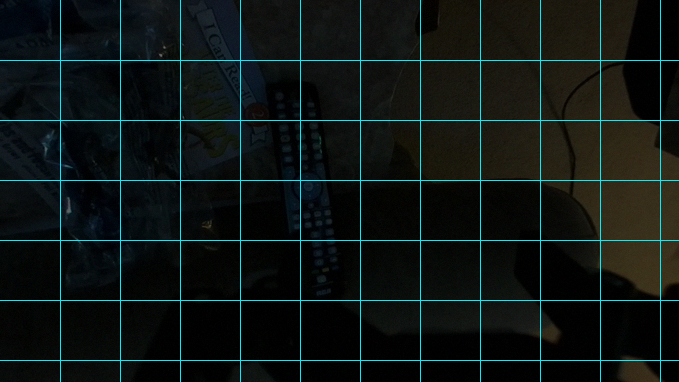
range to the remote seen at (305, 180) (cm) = 35.2
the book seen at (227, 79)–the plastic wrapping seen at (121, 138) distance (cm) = 10.6
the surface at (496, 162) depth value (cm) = 130.3
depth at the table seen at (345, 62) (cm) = 39.2
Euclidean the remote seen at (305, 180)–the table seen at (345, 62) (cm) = 13.2
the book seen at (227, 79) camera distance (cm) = 36.0
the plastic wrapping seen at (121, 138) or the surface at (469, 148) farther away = surface at (469, 148)
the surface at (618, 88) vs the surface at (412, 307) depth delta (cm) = 88.2
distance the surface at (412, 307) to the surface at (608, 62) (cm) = 124.0
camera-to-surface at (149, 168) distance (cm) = 32.1
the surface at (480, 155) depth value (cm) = 126.4
